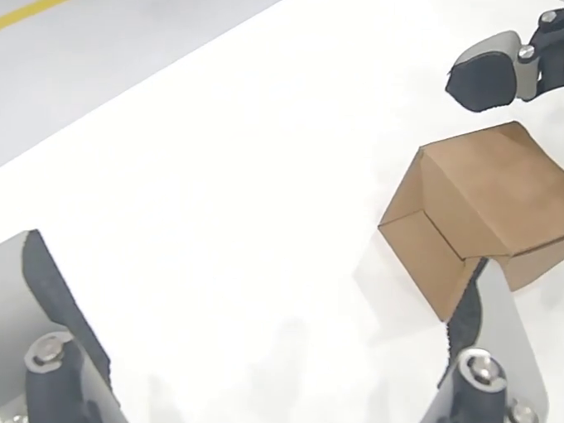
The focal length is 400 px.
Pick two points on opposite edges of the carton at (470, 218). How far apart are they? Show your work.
Real size ≈ 10.7 cm
Edges: (402, 265), (554, 161)
Size in pixels = √((554 - 402)² + (265 - 161)²) = 184 px
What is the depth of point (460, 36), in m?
0.463
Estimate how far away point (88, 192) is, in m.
0.283
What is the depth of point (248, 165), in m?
0.314
